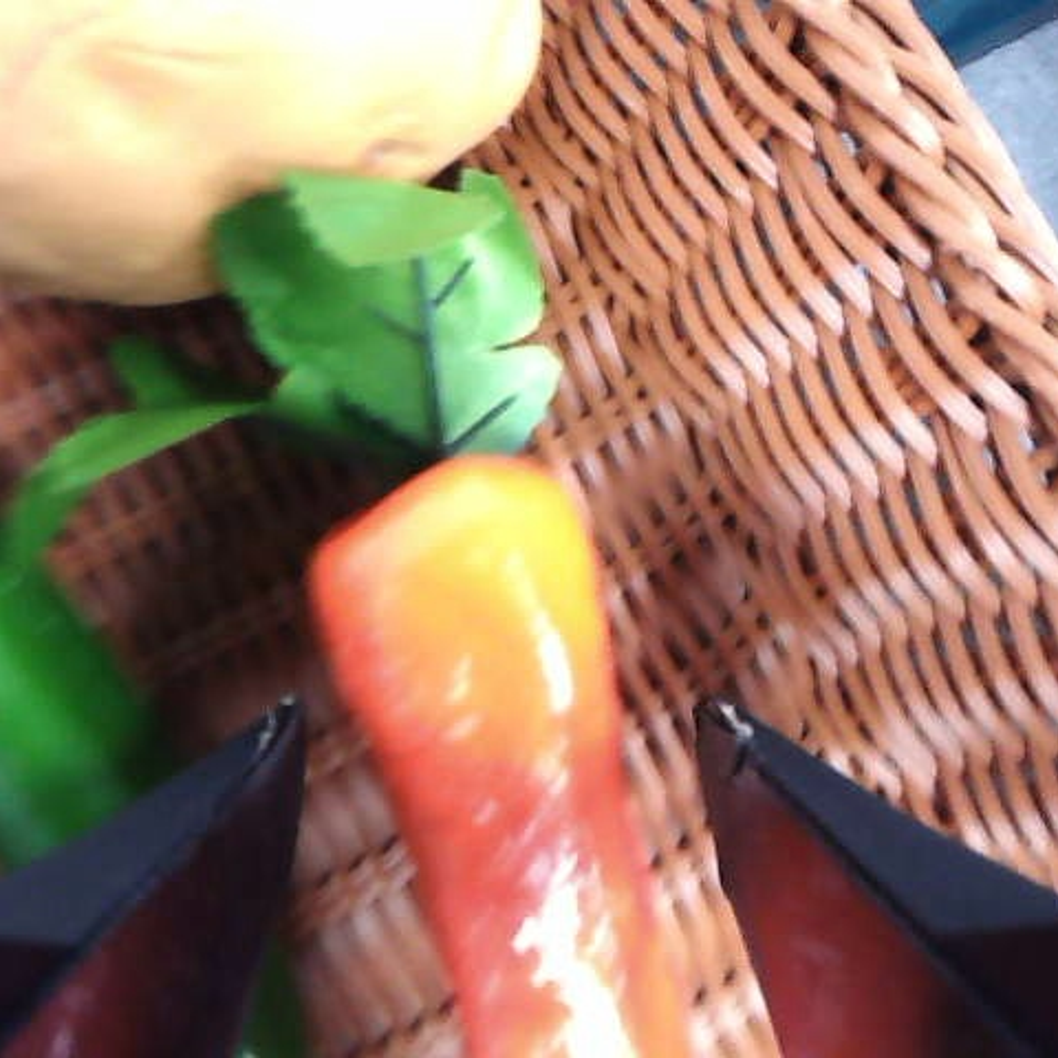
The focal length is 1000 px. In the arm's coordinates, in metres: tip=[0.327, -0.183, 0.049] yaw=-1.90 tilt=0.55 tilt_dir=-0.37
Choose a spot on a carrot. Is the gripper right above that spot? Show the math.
Carrot: at (492, 748)
Spot straight below the gripper: (505, 732)
Gap right in the image: about -0.002 m
Gap up in the image: about -0.002 m
Image right, in the arm's axes = (cos(yaw), sin(yaw)) = (cos(-1.90), sin(-1.90)) = (-0.323, -0.946)
Image up, in the arm's axes = (-sin(yaw), cos(yaw)) = (0.946, -0.323)
Move = gap right * image right + gap up * image up = -0.002 * (-0.323, -0.946) + (-0.002) * (0.946, -0.323) = (-0.001, 0.003) m
Target = tip + move = (0.327, -0.183) + (-0.001, 0.003) = (0.326, -0.180) m
Length of the move = sqrt((-0.001)^2 + 0.003^2) = 0.003 m
Lined up (within 0.02 m)? 0.003 < 0.02, so yes
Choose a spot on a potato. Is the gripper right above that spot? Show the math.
Potato: at (162, 133)
Spot straight below the gripper: (505, 732)
Gap right in the image: about -0.041 m
Gap up in the image: about 0.071 m
Image right, in the arm's axes = (cos(yaw), sin(yaw)) = (cos(-1.90), sin(-1.90)) = (-0.323, -0.946)
Image up, in the arm's axes = (-sin(yaw), cos(yaw)) = (0.946, -0.323)
Move = gap right * image right + gap up * image up = -0.041 * (-0.323, -0.946) + 0.071 * (0.946, -0.323) = (0.080, 0.016) m
Target = tip + move = (0.327, -0.183) + (0.080, 0.016) = (0.407, -0.167) m
Length of the move = sqrt(0.080^2 + 0.016^2) = 0.082 m
Lined up (within 0.02 m)? 0.082 >= 0.02, so no
